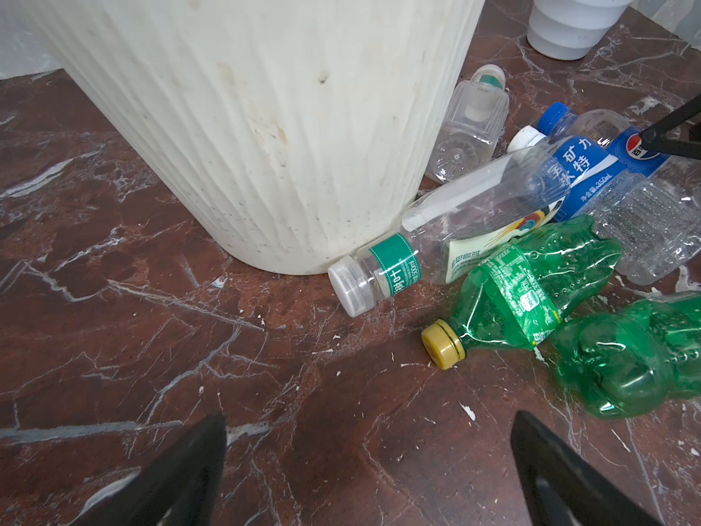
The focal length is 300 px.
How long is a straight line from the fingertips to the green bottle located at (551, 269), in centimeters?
19 centimeters.
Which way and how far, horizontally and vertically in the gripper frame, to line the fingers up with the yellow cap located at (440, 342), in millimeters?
Move 52 millimeters right and 50 millimeters down.
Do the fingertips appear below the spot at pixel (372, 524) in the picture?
No.
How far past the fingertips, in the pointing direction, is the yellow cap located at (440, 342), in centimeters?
10 centimeters.
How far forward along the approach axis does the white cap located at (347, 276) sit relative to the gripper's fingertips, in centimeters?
12 centimeters.
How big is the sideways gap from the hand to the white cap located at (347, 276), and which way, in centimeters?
1 centimeter left.
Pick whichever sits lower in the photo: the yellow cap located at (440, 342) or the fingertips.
The fingertips are lower in the photo.
